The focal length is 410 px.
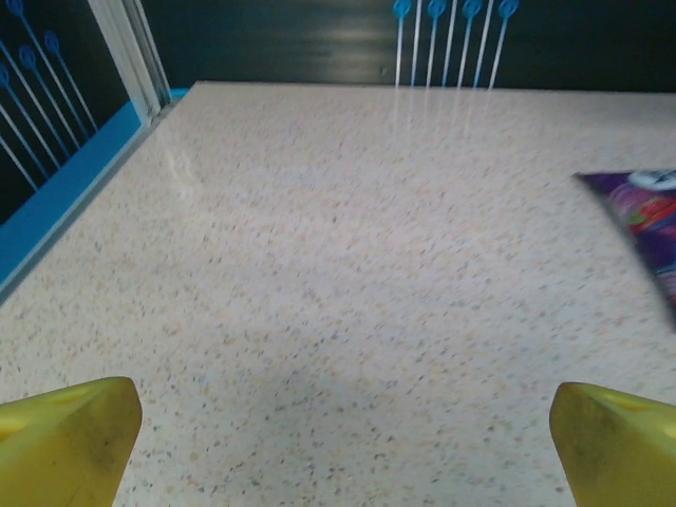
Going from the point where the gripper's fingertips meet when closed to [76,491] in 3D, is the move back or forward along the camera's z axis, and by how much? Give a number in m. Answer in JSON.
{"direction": "back", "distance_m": 0.018}

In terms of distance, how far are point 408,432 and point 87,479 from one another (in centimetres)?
17.0

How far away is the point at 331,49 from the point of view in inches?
19.02

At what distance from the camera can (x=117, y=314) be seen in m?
0.278

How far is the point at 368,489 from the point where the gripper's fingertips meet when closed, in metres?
0.133

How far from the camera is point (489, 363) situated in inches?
9.46

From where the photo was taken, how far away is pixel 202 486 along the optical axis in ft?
0.663

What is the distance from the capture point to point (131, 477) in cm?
20.6

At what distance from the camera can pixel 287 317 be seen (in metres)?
0.270

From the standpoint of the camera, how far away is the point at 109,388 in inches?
3.33

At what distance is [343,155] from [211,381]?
0.803ft

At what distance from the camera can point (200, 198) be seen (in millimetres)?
364

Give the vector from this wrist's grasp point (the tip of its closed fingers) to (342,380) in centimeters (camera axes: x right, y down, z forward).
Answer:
(0.2, 4.0, 14.5)

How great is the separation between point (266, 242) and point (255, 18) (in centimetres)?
30.6

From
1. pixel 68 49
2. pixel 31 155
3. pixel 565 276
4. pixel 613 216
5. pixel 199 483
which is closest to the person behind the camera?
pixel 199 483

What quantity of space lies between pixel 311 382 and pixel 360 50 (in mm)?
396

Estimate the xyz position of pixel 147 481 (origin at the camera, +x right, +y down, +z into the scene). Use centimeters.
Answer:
(-9.6, 11.5, 20.5)

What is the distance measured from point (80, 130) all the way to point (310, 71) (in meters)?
0.270

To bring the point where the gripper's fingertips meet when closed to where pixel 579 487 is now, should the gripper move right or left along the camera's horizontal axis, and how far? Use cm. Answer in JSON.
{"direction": "right", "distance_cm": 4.8}

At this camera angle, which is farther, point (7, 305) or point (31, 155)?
point (31, 155)

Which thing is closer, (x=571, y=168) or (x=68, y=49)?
(x=571, y=168)

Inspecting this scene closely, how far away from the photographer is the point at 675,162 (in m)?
0.367

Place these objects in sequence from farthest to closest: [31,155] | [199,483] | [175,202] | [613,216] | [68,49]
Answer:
[68,49] → [31,155] → [175,202] → [613,216] → [199,483]

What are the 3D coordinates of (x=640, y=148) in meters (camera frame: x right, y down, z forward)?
(0.286, -0.099, 0.384)

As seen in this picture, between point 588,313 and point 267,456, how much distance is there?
214 mm

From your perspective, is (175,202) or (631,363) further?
(175,202)

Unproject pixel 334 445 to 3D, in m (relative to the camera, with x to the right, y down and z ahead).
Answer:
(-0.002, 0.100, 0.213)
